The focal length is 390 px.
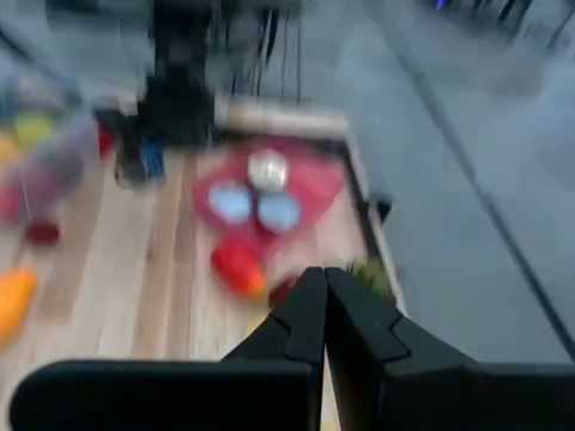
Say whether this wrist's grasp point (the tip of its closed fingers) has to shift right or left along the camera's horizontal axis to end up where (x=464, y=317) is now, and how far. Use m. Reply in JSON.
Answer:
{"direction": "right", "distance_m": 0.814}

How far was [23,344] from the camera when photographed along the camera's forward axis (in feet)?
1.676

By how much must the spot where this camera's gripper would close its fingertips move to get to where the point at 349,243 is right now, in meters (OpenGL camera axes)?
(0.110, -0.036, -0.653)

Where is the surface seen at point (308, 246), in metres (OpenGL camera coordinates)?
(0.039, -0.058, -0.734)

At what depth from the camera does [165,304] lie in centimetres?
59.4

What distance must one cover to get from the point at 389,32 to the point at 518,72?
4.421ft

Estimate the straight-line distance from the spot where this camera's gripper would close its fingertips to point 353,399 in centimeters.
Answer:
3.8

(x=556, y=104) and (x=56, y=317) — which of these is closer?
(x=56, y=317)

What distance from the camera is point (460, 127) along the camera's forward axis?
294.7 cm

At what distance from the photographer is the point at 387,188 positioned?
2293mm

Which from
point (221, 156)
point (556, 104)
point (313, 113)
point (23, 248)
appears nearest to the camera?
point (23, 248)

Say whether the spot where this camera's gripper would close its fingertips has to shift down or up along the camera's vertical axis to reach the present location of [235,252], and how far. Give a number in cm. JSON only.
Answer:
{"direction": "down", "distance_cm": 3.9}

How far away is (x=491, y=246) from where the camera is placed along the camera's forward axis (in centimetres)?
216.4

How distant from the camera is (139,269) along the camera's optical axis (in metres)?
0.621

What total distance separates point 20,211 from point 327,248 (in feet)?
1.693

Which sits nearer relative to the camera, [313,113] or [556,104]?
[313,113]

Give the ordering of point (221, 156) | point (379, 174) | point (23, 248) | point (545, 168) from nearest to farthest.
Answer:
point (23, 248), point (221, 156), point (379, 174), point (545, 168)

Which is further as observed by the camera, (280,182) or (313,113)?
(313,113)

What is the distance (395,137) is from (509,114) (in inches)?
51.69

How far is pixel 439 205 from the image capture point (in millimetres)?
2293

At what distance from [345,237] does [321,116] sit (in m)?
0.393

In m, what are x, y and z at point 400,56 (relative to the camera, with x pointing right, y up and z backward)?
(1.025, 1.437, -3.527)

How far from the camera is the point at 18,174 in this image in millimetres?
547

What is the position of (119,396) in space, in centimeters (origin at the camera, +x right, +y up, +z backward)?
(-1.5, -1.6, -3.5)

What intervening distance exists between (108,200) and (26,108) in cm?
21.3

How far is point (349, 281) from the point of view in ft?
0.305

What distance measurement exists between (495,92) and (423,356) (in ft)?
13.239
